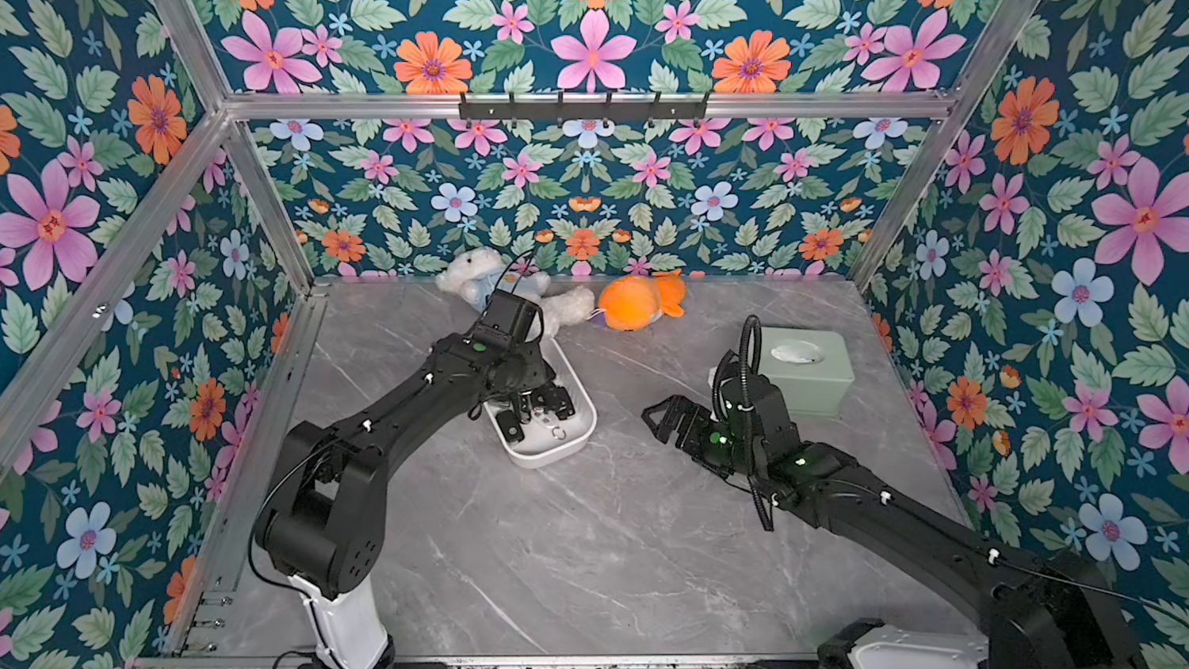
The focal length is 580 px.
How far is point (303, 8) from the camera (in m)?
0.842
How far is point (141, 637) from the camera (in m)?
0.796
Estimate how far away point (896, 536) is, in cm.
51.8
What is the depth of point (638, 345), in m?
1.113
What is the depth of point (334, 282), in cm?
125.5
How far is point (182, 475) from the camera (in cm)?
88.8
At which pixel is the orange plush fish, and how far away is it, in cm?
(630, 303), 109.1 cm
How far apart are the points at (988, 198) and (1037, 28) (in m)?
0.235
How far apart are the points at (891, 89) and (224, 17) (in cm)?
103.9
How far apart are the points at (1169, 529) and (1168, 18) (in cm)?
56.6
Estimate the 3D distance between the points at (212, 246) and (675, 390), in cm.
83.2
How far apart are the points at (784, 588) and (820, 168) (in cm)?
72.3
